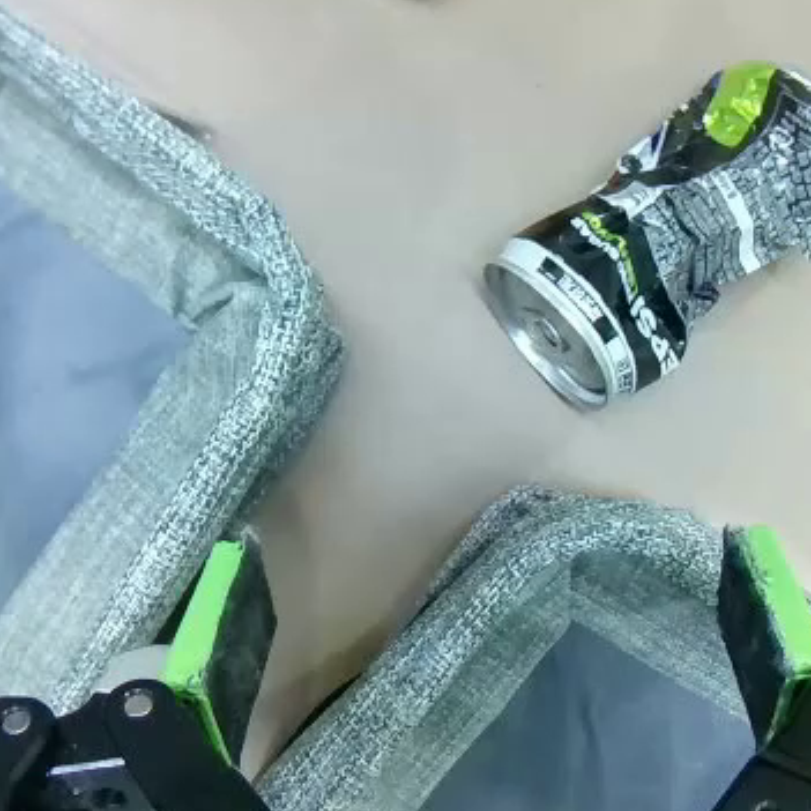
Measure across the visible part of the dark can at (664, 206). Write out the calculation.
True size ≈ 5.2 cm
Edges: (624, 157), (726, 283)
Size in pixels = √((726 - 624)² + (283 - 157)²) = 162 px
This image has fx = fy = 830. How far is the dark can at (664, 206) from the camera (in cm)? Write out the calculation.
Depth = focal length · true size / size in pixels = 830 · 5.2 / 162 = 26.6 cm
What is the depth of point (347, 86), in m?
0.272
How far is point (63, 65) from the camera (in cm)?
16.9
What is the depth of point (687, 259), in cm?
23.6
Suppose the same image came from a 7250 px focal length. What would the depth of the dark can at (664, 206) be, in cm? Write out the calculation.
Depth = focal length · true size / size in pixels = 7250 · 5.2 / 162 = 232.7 cm
